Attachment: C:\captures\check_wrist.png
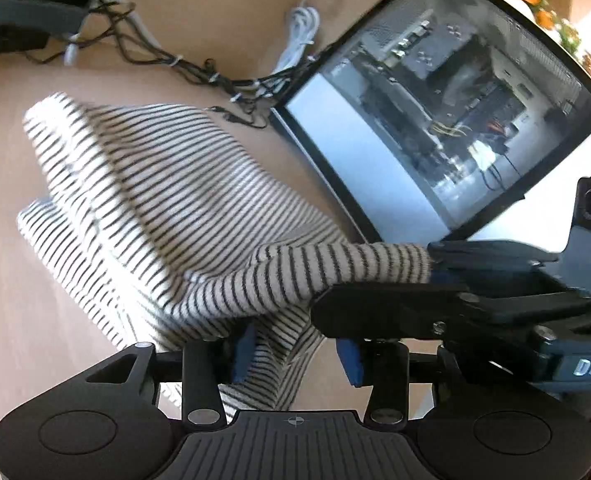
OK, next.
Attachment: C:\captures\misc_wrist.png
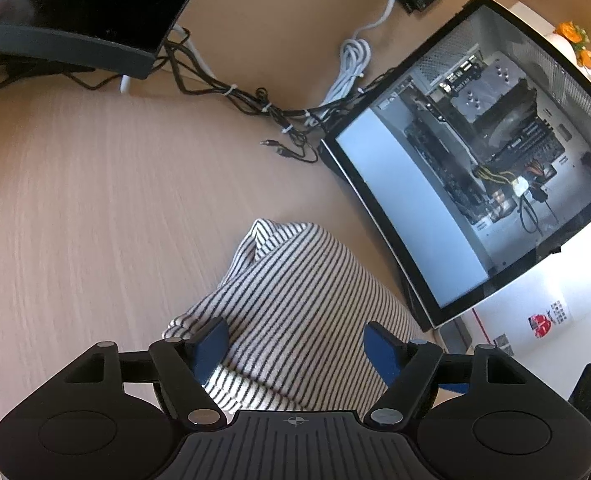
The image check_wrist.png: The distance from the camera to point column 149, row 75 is 0.318 metres.
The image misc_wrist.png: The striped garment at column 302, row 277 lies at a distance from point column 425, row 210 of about 0.311 metres.
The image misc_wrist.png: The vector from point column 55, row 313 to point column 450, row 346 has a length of 0.497 metres.
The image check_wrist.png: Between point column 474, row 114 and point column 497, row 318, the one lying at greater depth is point column 474, row 114.
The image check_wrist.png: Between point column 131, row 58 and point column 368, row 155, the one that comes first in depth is point column 131, row 58.
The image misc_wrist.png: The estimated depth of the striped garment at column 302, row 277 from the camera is 0.168 metres.
